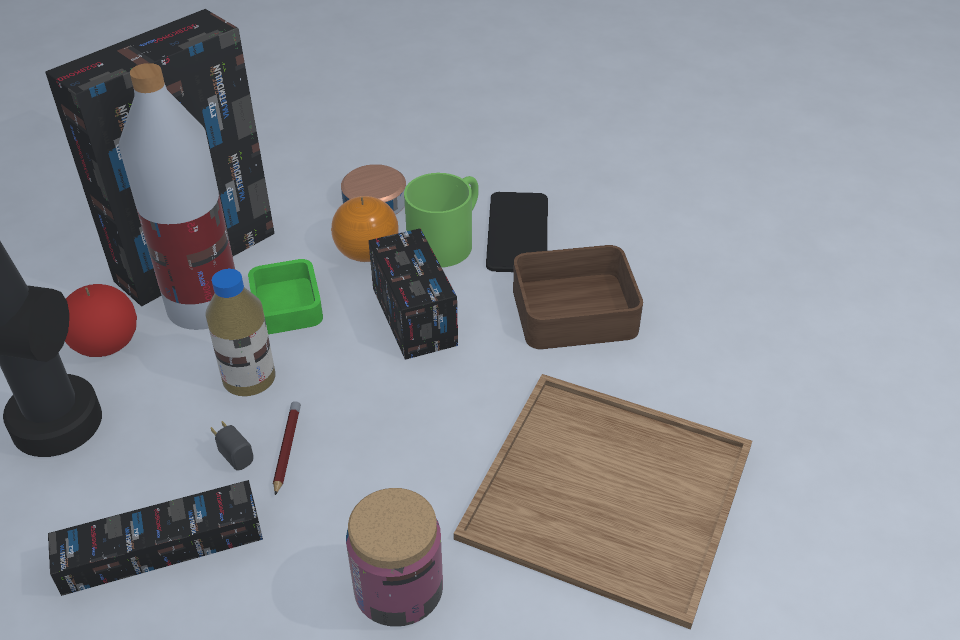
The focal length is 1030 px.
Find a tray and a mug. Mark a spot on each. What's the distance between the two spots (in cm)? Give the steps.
Tray: at (609, 498), depth ~ 101.4 cm
Mug: at (443, 225), depth ~ 122.7 cm
Offset in the image plane ~ 33.6 cm
Depth offset = 122.7 - 101.4 = 21.3 cm
Distance = sqrt(offset in the image plane**2 + depth offset**2) = sqrt(33.6**2 + 21.3**2) = 39.8 cm
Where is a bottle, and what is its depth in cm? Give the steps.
Location: (175, 197)
Opposite edges: (136, 207), (216, 184)
Span in the image = sqrt((216 - 136)**2 + (207 - 184)**2) = 83 px
Actual span ~ 8.6 cm
Depth = focal length * actual span / span in the image = 1030 * 8.6 / 83 = 106.7 cm
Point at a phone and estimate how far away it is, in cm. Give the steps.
Location: (515, 228)
Opposite edges: (488, 232), (547, 232)
Span in the image = 547 - 488 = 59 px
Actual span ~ 7.5 cm
Depth = focal length * actual span / span in the image = 1030 * 7.5 / 59 = 130.9 cm
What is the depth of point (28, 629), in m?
0.914
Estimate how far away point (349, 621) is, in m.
0.920
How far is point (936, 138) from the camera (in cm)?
147.8
